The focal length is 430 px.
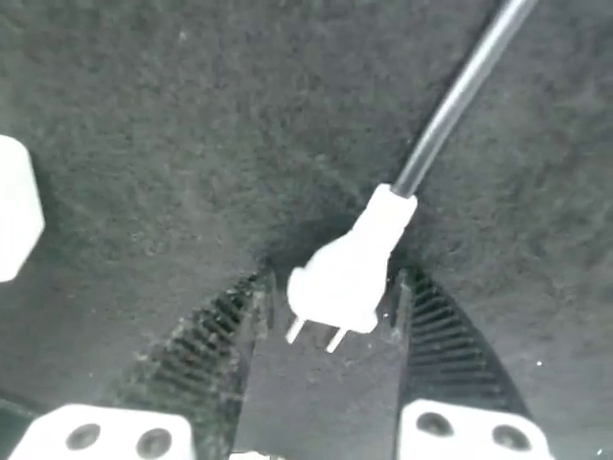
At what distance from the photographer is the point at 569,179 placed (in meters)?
0.09

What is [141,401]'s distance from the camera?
0.264 ft

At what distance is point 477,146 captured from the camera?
3.45 inches

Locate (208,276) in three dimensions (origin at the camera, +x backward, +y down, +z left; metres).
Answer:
(-0.118, 0.013, 0.029)

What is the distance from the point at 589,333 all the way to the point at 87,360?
6.34 inches

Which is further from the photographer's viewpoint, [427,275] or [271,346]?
[271,346]

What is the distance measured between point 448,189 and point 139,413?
0.07 meters

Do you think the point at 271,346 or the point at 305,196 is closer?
the point at 305,196

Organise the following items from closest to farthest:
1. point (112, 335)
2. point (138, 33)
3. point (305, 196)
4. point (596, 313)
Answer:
point (138, 33) → point (305, 196) → point (596, 313) → point (112, 335)

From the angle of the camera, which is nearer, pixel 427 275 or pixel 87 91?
pixel 87 91

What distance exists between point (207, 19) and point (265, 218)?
44 mm

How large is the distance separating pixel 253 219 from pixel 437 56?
5.4cm

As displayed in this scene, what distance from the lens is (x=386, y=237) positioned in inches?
3.94

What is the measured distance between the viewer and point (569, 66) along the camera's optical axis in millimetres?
76

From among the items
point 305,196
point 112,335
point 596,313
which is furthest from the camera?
point 112,335

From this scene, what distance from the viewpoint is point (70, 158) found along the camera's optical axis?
0.312 ft

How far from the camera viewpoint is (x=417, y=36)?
0.07 m

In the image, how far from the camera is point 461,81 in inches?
3.08

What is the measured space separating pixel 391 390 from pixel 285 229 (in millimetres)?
80

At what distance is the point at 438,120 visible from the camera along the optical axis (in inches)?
3.26

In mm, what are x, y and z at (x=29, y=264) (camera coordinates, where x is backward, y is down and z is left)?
(-119, 9, 79)

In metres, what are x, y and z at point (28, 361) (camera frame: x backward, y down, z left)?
(-0.154, 0.047, 0.103)

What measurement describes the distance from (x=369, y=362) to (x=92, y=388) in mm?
107
